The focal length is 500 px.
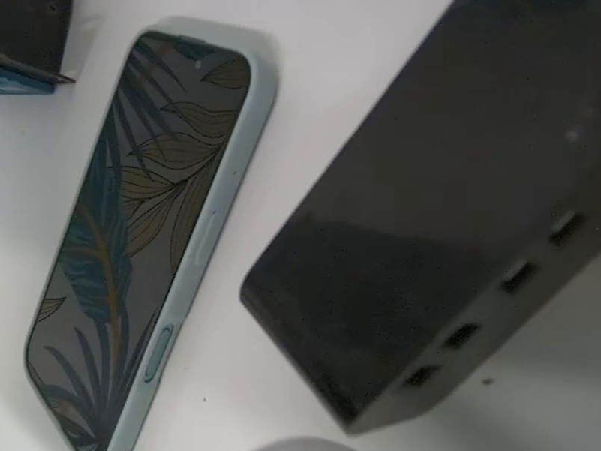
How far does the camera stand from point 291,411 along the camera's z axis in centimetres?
14.5

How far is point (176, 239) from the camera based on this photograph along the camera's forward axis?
0.163 metres

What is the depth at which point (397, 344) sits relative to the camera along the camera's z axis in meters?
0.085

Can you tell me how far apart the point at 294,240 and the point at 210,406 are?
3.42 inches

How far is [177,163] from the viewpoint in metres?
0.169

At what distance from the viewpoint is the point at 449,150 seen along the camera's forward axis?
0.085 metres

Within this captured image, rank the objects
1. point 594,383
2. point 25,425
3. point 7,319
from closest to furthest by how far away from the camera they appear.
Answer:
point 594,383 → point 25,425 → point 7,319

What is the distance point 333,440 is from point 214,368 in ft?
0.142

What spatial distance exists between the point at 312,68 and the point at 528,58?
0.285 ft

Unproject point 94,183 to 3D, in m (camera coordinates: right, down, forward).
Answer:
(-0.084, -0.016, 0.192)

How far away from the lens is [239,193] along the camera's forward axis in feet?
0.547

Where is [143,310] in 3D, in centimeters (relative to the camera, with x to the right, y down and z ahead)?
(-5.4, 2.7, 16.7)

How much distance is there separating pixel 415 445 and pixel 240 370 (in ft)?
0.172

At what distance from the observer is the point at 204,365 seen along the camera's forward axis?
16.3 centimetres

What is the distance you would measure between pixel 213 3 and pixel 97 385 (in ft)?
0.457

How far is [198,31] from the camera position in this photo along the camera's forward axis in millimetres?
189

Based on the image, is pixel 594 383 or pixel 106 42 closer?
pixel 594 383

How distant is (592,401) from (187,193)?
0.365 feet

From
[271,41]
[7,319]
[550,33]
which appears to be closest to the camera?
[550,33]

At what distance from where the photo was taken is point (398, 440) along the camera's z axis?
13.0cm

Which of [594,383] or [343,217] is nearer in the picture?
[343,217]

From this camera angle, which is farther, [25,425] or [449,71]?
[25,425]

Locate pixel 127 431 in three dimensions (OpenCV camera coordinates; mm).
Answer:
(-60, 67, 167)
